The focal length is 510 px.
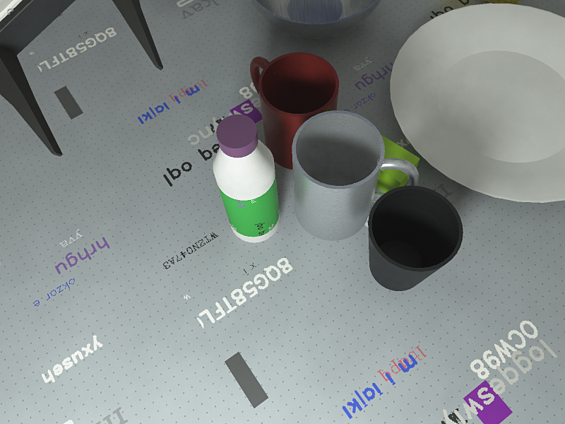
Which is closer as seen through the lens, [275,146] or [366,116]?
[275,146]

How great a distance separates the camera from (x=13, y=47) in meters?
0.326

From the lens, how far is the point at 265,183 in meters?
0.414

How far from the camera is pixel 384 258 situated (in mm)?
402

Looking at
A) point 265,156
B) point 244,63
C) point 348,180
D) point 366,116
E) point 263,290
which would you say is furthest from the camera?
point 244,63

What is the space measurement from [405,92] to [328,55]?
108 mm

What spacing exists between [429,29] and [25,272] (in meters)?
0.508

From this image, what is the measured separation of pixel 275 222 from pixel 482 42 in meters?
0.333

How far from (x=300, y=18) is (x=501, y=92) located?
252mm

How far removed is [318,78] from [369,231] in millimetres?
179

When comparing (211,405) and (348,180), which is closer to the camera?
(211,405)

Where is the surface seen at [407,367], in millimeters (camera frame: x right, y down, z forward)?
(110, 137, 454)

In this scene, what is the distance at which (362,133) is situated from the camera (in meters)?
0.450

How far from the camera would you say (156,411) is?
0.446 metres

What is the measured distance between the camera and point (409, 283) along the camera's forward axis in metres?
0.442

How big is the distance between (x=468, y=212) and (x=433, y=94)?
0.472ft

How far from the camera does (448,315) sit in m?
0.471

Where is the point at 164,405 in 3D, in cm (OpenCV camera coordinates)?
(-10.3, 16.9, 44.7)

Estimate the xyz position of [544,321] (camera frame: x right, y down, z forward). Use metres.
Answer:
(0.238, 0.099, 0.466)

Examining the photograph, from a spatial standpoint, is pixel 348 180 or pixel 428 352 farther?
pixel 348 180

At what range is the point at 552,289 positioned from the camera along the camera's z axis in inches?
18.82

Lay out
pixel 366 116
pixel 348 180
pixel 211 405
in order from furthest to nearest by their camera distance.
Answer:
1. pixel 366 116
2. pixel 348 180
3. pixel 211 405

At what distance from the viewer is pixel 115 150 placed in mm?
562
